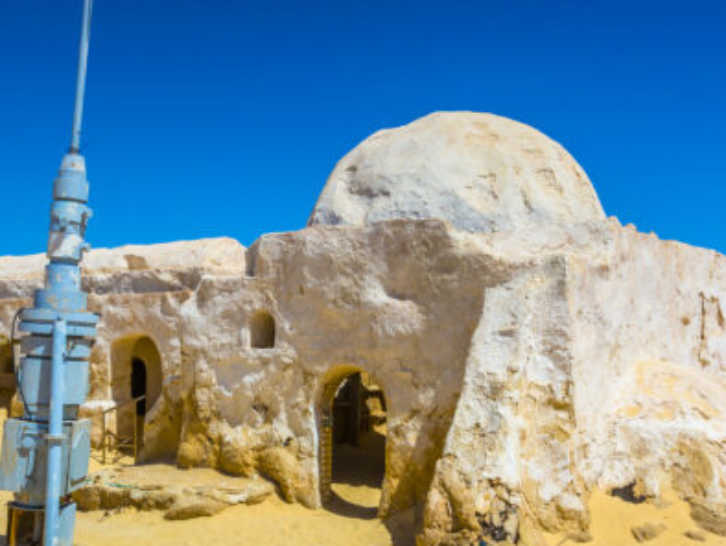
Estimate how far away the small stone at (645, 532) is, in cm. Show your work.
Edges: (632, 536), (665, 526)
Actual span ≈ 36.6 cm
Span in the image = sqrt((665 - 632)^2 + (536 - 526)^2) = 34 px
Focal length ≈ 820 px
Distance = focal length * actual span / span in the image = 820 * 36.6 / 34 = 882.7 cm
